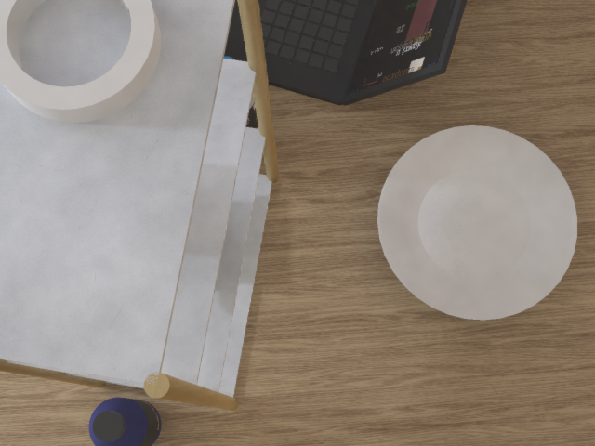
Report the depth value at the spot at x=240, y=428. 102.5 cm
Tell me the distance between the camera and the bottle at pixel x=125, y=423. 89.5 cm
Which one is more distant from the lens: the plate at pixel x=477, y=222 or the spot at x=247, y=154? the plate at pixel x=477, y=222
camera to the spot at x=447, y=155 distance pls 108.1 cm
What's the range from the camera to the spot at x=432, y=136? 107.5 cm
How far is the spot at x=538, y=390 from where the picture was taken? 103.0 cm
What's the distance from my viewpoint to the spot at x=353, y=29? 111.9 cm
